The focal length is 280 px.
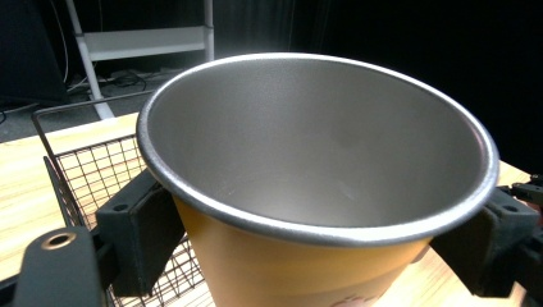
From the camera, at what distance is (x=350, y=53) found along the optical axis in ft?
4.660

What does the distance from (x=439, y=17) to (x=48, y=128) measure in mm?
1848

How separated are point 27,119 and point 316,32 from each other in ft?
5.252

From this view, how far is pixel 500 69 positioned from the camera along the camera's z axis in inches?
34.87

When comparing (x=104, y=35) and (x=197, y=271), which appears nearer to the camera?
(x=197, y=271)

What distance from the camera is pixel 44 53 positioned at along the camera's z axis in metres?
1.224

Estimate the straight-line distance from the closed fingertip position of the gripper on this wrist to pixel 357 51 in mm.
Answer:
1424

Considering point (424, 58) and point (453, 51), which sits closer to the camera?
point (453, 51)

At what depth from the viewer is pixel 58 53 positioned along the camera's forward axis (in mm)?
1642

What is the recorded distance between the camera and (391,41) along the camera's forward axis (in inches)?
47.26

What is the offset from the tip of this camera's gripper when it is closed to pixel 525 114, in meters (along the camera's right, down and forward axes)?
(0.777, -0.129, 0.741)

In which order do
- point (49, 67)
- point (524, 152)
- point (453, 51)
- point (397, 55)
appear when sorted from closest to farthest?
point (524, 152)
point (453, 51)
point (397, 55)
point (49, 67)

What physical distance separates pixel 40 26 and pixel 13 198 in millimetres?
1248

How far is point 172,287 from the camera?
238mm

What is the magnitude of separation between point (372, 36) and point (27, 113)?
1.833 metres

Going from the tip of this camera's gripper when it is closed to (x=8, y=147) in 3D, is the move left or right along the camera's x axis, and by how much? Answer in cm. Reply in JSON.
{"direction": "left", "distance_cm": 34.6}

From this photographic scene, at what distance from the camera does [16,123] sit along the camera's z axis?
1.416 meters

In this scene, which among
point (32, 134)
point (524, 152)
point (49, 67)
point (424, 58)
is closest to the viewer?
point (524, 152)

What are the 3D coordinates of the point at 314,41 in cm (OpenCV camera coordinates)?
(23.4, -61.8, 152.5)

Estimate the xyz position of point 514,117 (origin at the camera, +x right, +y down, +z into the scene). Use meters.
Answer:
(0.773, -0.117, 0.879)

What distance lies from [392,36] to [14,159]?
130.0 cm

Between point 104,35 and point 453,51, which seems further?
point 104,35

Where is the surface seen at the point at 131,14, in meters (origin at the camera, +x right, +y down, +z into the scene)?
(-0.885, -0.877, 1.737)

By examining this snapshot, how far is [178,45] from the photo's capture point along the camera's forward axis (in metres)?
1.756

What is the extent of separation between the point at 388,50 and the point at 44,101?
65.95 inches

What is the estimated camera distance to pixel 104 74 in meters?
1.914

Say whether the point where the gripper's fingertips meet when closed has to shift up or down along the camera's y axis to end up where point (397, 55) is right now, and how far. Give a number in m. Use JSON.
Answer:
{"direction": "up", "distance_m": 0.430}
